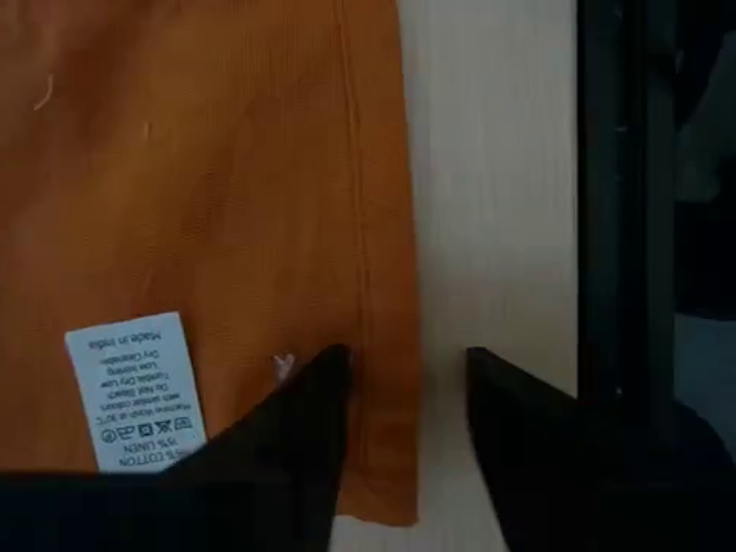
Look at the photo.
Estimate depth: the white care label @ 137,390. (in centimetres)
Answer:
10.2 centimetres
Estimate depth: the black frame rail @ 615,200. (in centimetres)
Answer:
10.5 centimetres
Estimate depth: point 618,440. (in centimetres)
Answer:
6.5 centimetres
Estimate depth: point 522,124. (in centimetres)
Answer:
10.5 centimetres
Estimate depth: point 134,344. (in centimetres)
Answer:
10.1 centimetres
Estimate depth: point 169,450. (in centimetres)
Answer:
10.3 centimetres
